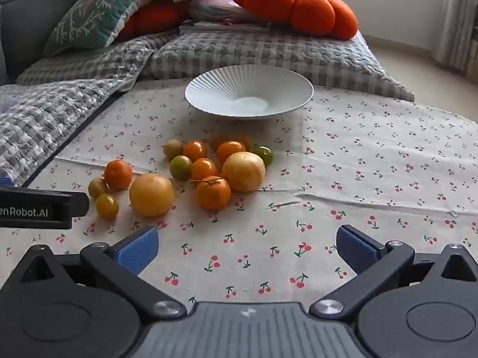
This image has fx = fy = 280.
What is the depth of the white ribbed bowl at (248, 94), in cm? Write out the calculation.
True span ≈ 21.3 cm
Edge pixels: (184, 92), (314, 92)
Apparent span = 314 - 184 = 130 px
Depth = focal length * true span / apparent span = 280 * 21.3 / 130 = 45.9 cm
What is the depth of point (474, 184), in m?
0.315
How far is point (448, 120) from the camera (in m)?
0.455
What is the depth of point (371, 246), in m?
0.097
